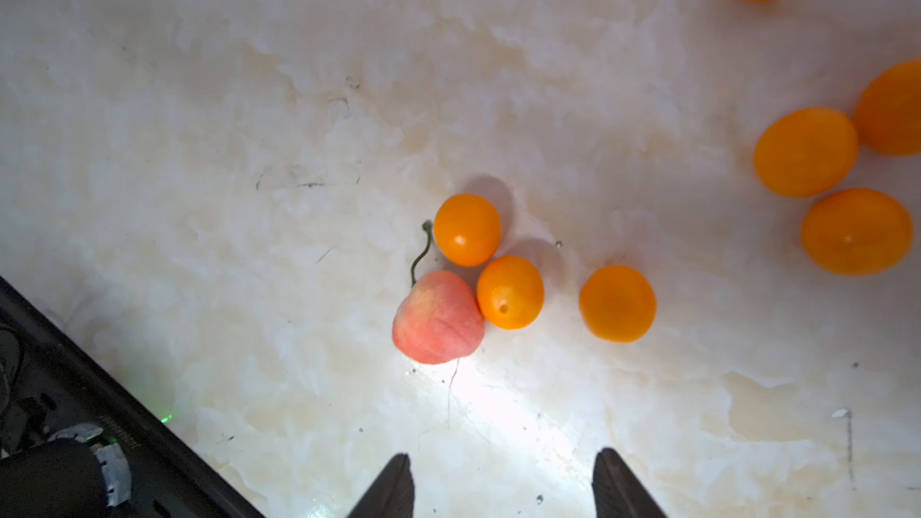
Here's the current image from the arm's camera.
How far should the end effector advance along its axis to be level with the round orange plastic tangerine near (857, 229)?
Roughly 6.4 centimeters
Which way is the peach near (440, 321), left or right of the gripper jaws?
Left
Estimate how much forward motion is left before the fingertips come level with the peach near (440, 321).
Roughly 6.8 centimeters
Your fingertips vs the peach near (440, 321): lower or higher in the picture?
Lower
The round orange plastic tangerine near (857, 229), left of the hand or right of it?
Right
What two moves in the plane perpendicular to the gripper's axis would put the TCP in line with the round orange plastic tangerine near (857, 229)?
Right by 13.4 centimeters / up by 3.8 centimeters
